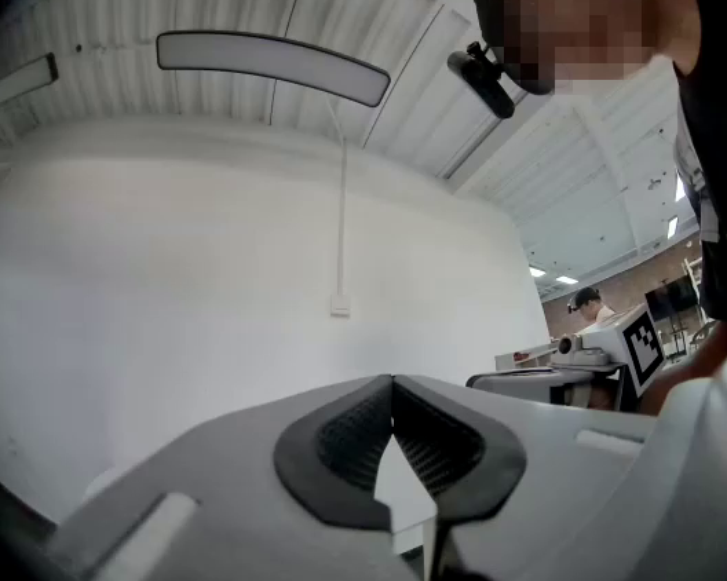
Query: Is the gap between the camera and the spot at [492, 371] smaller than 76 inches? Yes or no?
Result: yes
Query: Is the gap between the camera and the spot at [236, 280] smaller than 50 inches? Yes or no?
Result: yes
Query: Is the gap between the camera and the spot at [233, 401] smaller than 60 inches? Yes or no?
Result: yes
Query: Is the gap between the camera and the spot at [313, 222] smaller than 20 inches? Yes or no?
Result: no
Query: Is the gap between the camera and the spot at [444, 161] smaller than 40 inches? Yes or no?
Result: no
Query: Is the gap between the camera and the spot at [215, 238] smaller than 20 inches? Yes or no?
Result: no
